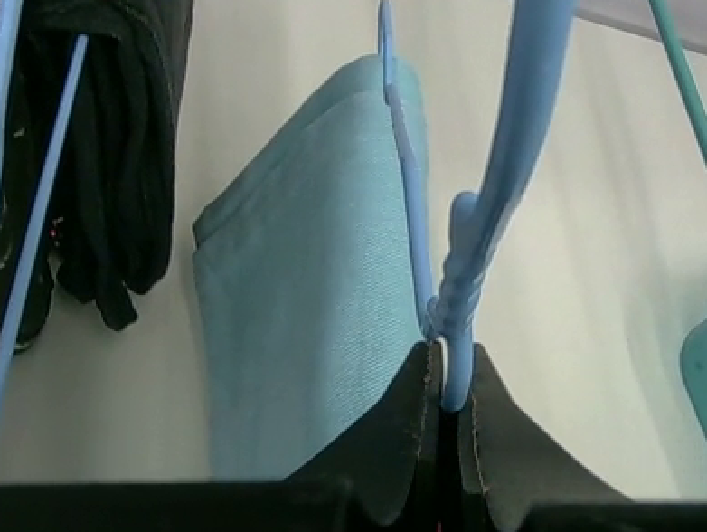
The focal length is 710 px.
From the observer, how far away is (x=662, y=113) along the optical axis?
765 mm

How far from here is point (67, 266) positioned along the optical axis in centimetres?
42.2

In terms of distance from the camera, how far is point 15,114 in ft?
0.88

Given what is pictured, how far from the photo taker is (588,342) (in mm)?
606

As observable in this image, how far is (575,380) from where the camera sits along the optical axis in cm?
58.5

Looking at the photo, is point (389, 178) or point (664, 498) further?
point (664, 498)

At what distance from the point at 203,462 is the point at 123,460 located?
0.05m

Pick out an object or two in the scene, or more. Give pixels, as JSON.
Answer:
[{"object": "hanger", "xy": [528, 67]}]

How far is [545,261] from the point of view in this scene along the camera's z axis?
625 millimetres

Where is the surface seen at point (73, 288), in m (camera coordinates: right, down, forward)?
(-0.166, 0.014, 0.446)

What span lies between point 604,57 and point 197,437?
1.956ft

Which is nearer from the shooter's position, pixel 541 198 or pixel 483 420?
pixel 483 420

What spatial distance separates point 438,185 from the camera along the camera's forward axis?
61.9 centimetres

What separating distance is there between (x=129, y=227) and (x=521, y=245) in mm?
359

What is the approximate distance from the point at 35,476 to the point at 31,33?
0.926 feet

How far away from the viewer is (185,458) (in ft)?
1.53

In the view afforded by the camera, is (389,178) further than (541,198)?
No

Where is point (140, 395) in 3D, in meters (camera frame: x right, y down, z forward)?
(-0.135, 0.083, 0.473)
